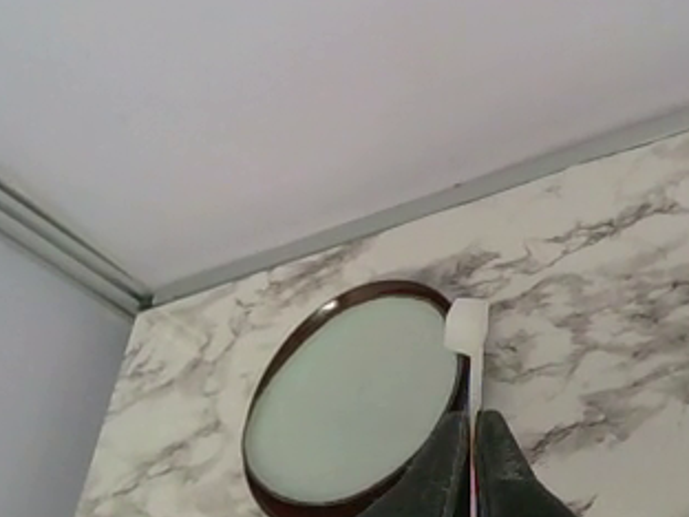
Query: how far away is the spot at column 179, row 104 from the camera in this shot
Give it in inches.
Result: 29.9in
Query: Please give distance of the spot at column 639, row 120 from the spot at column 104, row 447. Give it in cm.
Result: 56.9cm
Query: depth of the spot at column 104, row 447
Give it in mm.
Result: 850mm
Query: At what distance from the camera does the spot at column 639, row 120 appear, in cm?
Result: 67.0cm
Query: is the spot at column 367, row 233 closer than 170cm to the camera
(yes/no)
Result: yes
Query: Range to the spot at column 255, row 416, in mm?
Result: 695mm
